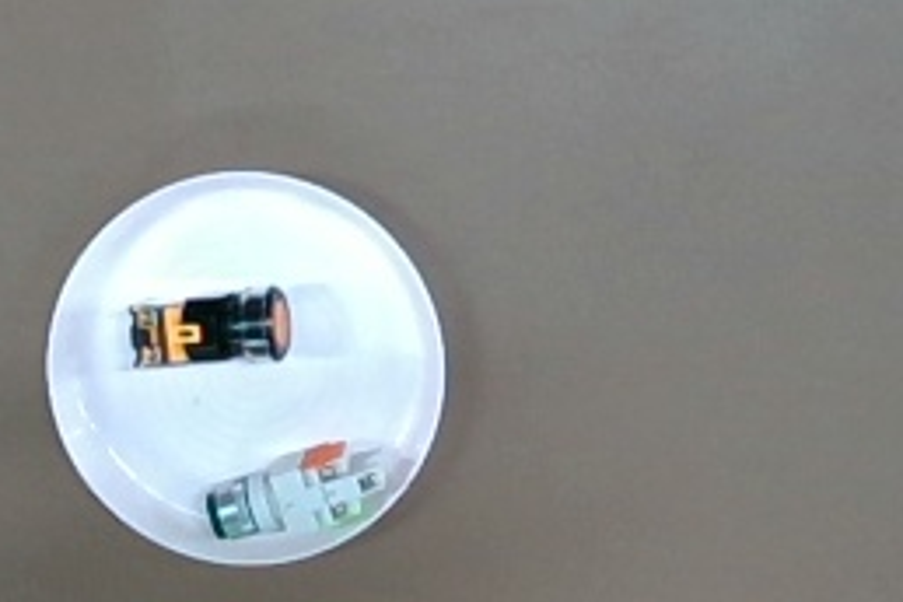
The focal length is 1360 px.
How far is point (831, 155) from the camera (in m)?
0.623
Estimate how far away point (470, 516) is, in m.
0.646
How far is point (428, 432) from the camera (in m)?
0.631
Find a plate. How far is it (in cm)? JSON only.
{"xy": [155, 435], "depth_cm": 64.3}
